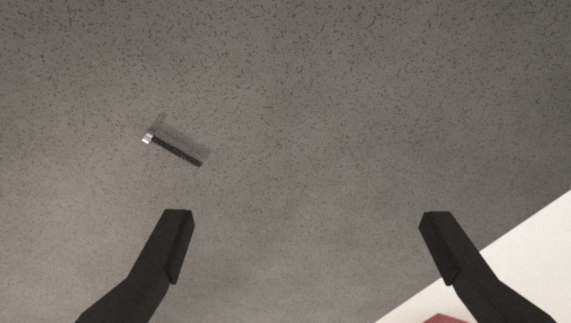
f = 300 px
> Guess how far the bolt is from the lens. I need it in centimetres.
approximately 20.8 centimetres
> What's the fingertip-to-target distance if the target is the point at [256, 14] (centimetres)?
approximately 11.8 centimetres
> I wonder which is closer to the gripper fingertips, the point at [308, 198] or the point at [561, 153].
the point at [308, 198]
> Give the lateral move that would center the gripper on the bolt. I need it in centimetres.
8.9 centimetres left
